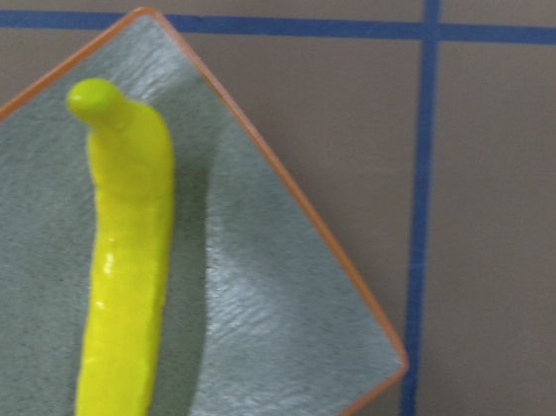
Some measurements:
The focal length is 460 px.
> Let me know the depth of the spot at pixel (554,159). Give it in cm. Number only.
27.2
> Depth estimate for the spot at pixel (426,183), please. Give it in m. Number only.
0.273
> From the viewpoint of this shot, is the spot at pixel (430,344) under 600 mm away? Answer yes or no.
Yes.
